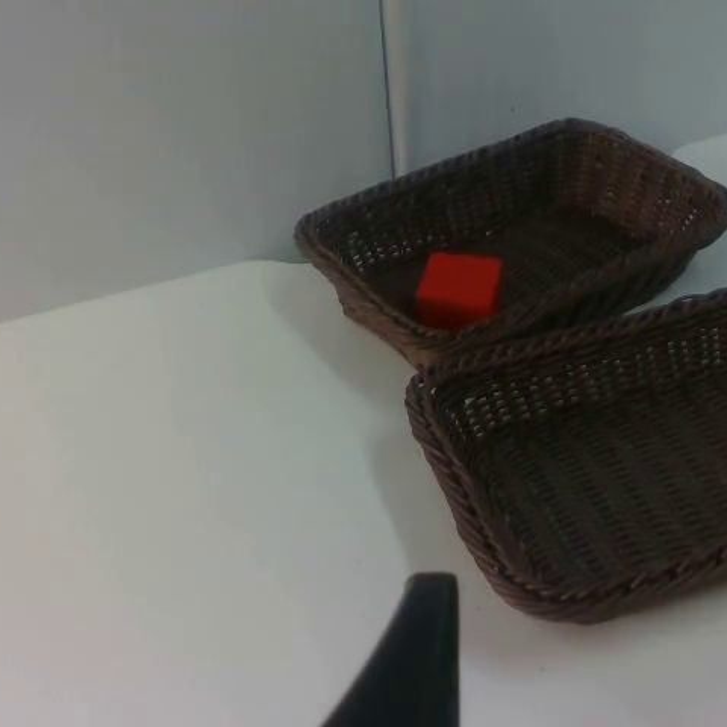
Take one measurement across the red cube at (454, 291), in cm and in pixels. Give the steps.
Real span ~ 5.3 cm
Edge pixels: (418, 288), (497, 295)
Span in pixels = sqrt((497 - 418)**2 + (295 - 288)**2) = 79 px
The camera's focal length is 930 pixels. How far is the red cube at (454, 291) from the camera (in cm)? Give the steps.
Depth = focal length * real span / span in pixels = 930 * 5.3 / 79 = 62.4 cm
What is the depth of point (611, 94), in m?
0.820
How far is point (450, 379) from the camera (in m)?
0.548
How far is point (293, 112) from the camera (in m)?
0.700
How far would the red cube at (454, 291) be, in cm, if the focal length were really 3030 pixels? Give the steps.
Depth = focal length * real span / span in pixels = 3030 * 5.3 / 79 = 203.3 cm
